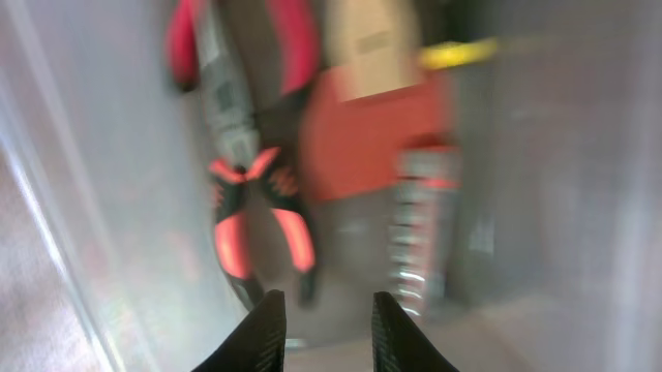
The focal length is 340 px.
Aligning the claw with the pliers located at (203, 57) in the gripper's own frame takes 6.7 centimetres left and 5.9 centimetres up.
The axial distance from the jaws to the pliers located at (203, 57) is 11.6 centimetres.
